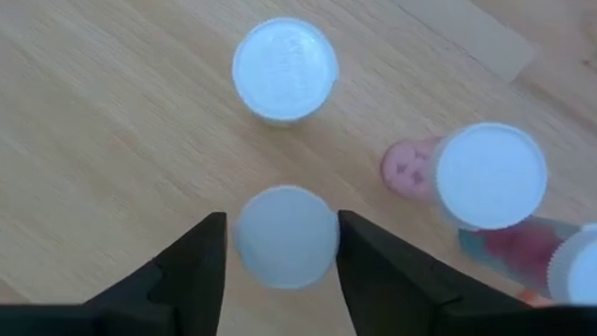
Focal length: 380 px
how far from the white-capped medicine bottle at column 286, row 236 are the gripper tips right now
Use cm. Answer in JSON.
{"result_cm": 1.4}

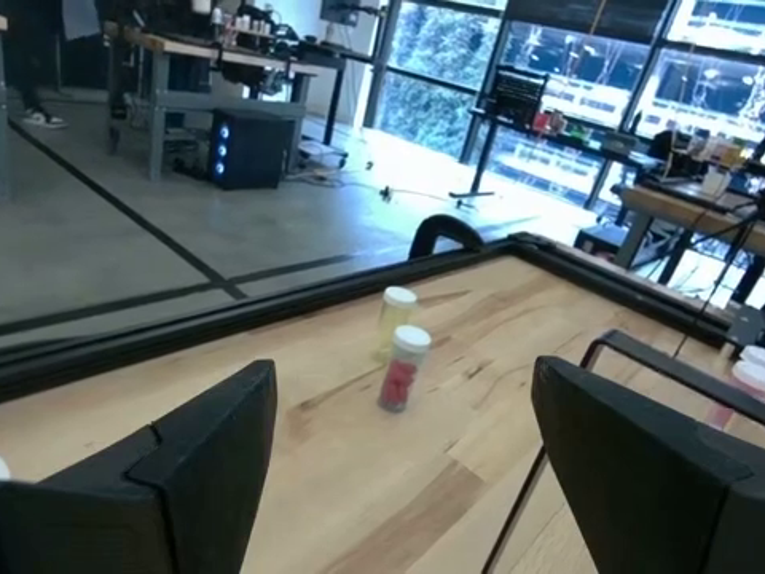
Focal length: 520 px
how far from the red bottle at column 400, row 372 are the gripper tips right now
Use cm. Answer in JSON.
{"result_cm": 27.1}

